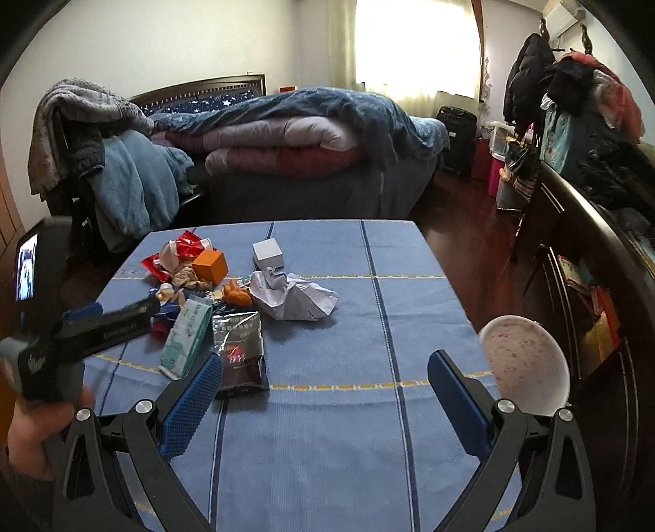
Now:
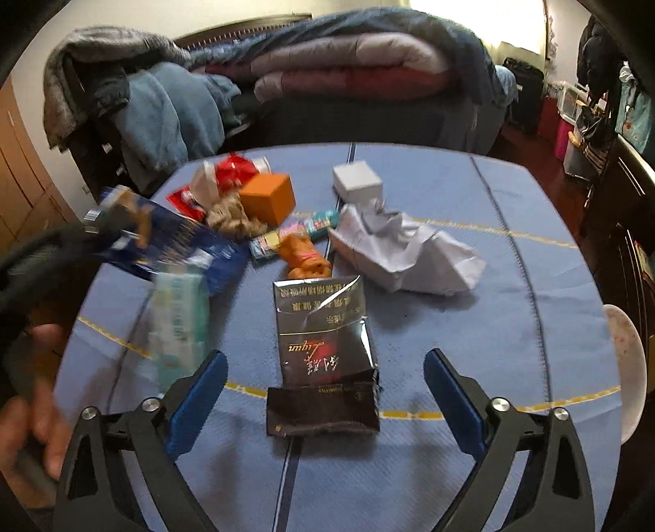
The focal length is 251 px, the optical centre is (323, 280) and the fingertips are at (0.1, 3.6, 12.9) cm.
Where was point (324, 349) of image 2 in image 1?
[238, 350]
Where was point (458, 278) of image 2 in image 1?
[319, 309]
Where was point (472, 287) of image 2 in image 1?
[328, 314]
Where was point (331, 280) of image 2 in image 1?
[244, 314]
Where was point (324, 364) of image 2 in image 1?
[238, 358]
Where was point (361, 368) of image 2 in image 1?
[254, 355]
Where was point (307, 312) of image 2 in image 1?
[228, 331]
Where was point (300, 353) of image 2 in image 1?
[225, 353]
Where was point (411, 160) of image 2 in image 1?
[312, 231]
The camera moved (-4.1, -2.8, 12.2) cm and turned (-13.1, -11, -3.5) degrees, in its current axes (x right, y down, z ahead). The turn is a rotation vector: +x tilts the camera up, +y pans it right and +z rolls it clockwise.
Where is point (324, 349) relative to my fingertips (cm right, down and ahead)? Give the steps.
Match in image 1: (238, 350)
Lens distortion: too large to triangulate
Depth ≈ 12.3 cm
Right of the camera = (x - centre x) × depth / focal length = (324 - 323) × 12.3 / 251 = 0.0 cm
Down from the camera = (y - centre y) × depth / focal length = (349 - 280) × 12.3 / 251 = 3.4 cm
Offset = (right, down, depth) - fingertips = (0.0, 3.4, 12.3) - (0.1, 3.6, 12.9) = (-0.1, -0.2, -0.6) cm
Between the fingers? yes
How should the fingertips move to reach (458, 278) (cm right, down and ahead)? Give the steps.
Match in image 1: (319, 309)
Lens distortion: too large to triangulate
Depth ≈ 14.4 cm
Right of the camera ≈ 8.6 cm
Down from the camera ≈ -0.2 cm
Offset = (right, down, depth) - fingertips = (8.6, -0.2, 14.4) - (0.1, 3.6, 12.9) = (8.5, -3.8, 1.5) cm
Between the fingers? no
